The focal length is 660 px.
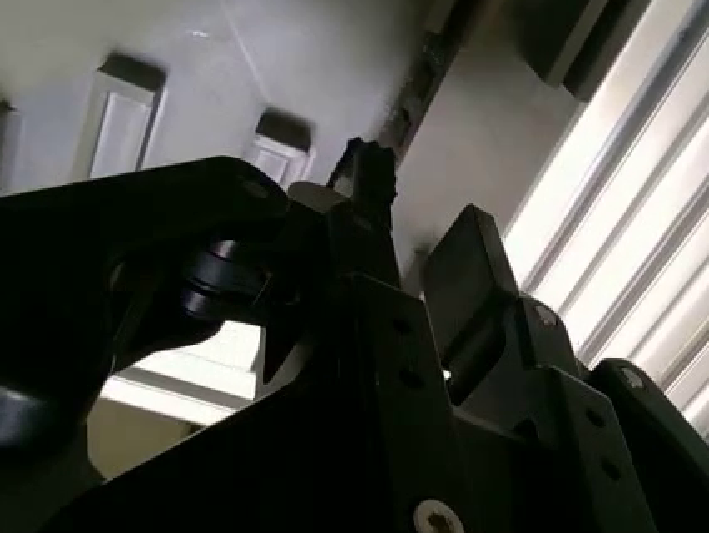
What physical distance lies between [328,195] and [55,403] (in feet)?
0.228

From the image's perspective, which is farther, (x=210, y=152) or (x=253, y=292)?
(x=210, y=152)

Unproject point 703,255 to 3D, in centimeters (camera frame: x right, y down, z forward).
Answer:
(13.1, -0.4, 23.9)

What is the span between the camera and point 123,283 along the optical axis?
87 millimetres

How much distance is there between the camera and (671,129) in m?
0.212

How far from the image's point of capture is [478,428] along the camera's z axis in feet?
0.286

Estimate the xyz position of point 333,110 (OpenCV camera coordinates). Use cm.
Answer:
(-0.6, -4.8, 20.2)

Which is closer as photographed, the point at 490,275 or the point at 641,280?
the point at 490,275

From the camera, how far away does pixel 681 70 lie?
0.659ft

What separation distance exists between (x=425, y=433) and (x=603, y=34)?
137 millimetres

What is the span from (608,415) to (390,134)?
0.128 meters

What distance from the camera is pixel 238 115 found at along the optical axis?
0.203m

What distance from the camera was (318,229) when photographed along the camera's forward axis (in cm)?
11.2

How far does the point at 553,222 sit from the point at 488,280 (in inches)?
4.72

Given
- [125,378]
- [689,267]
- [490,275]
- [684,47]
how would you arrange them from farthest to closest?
[125,378] > [689,267] > [684,47] > [490,275]

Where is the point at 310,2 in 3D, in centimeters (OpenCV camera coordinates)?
(-1.2, -7.5, 18.4)

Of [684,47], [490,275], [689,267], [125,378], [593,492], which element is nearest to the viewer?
[593,492]

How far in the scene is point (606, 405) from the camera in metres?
0.095

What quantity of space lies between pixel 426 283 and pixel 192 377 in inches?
6.11

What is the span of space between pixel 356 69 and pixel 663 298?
5.92 inches

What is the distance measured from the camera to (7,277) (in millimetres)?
73

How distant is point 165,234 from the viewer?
90 millimetres

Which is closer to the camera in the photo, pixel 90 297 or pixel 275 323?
pixel 90 297
